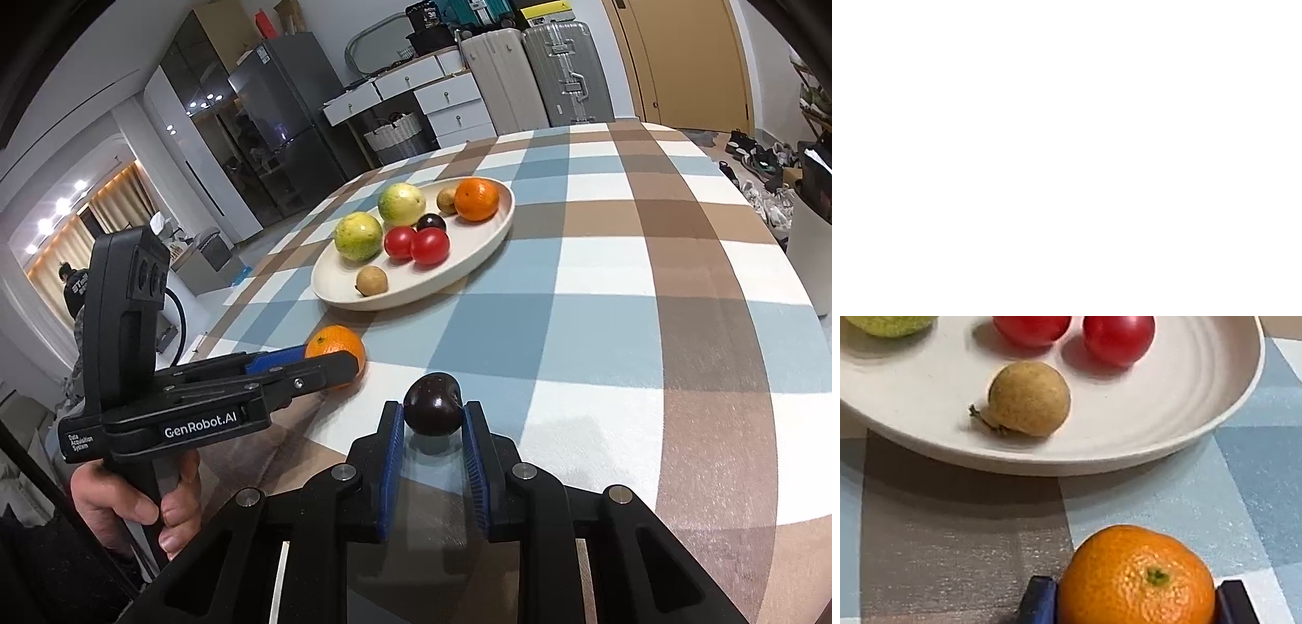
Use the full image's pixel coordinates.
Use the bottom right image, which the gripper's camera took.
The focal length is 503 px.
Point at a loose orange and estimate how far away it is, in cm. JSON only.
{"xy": [1136, 605], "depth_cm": 10.6}
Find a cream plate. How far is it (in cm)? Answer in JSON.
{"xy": [1191, 408], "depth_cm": 19.4}
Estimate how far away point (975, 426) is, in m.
0.165
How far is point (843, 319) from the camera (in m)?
0.176
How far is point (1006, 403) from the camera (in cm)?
15.2
